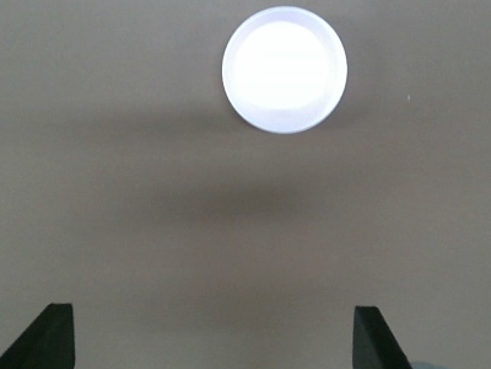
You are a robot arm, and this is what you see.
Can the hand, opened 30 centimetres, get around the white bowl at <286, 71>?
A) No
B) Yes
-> B
